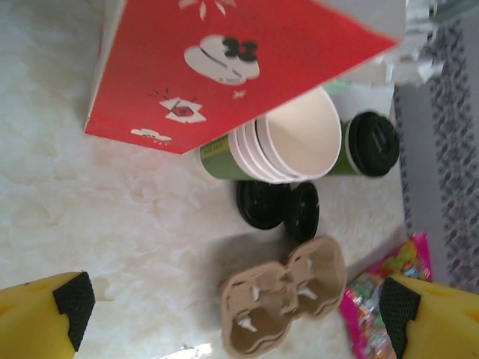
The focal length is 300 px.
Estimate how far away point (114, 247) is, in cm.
30.5
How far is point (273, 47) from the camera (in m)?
0.139
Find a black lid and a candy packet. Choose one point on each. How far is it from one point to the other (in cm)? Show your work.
Black lid: at (373, 138), depth ~ 36.0 cm
Candy packet: at (409, 261), depth ~ 52.2 cm
Difference in the image plane ~ 24.3 cm
Depth difference = 52.2 - 36.0 = 16.2 cm
Straight-line distance = sqrt(difference in the image plane**2 + depth difference**2) = sqrt(24.3**2 + 16.2**2) = 29.2 cm
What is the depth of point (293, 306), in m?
0.375
